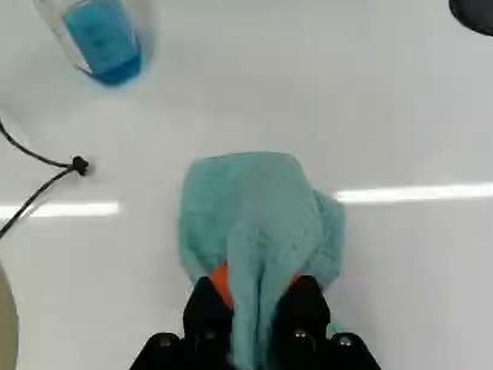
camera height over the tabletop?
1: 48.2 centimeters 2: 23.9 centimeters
2
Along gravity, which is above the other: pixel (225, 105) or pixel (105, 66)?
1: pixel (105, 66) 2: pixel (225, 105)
1
